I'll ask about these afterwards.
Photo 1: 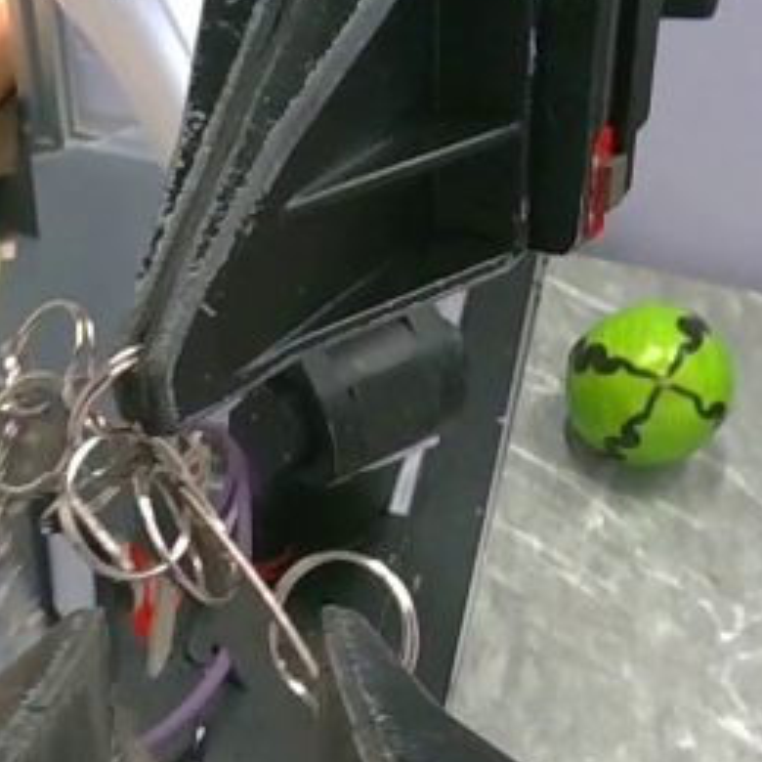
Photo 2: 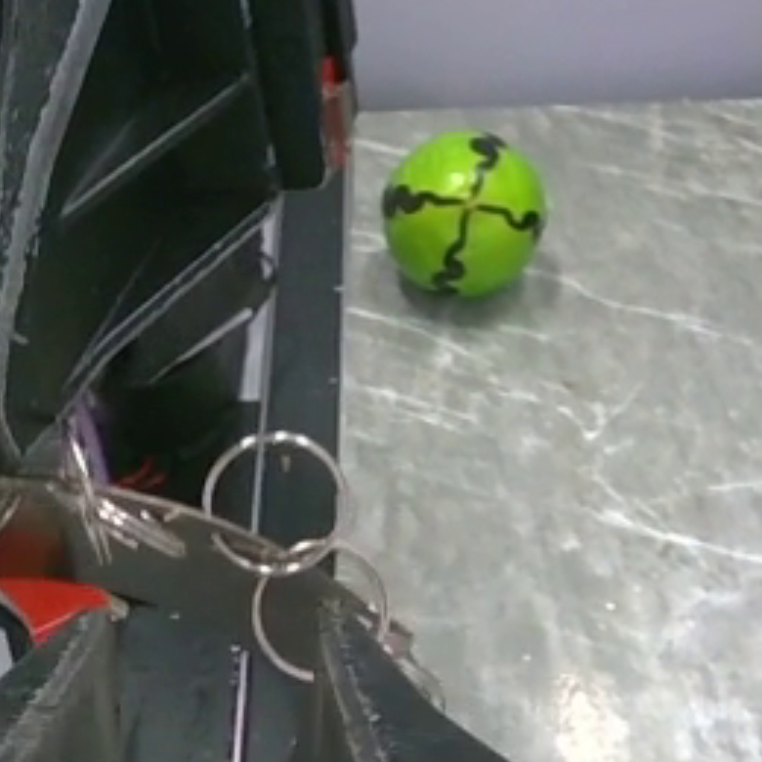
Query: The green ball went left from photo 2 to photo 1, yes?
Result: no
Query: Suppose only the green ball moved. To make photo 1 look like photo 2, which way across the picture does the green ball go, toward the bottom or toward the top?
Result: toward the top
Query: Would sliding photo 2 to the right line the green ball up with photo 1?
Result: yes
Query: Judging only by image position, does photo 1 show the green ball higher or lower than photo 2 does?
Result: lower
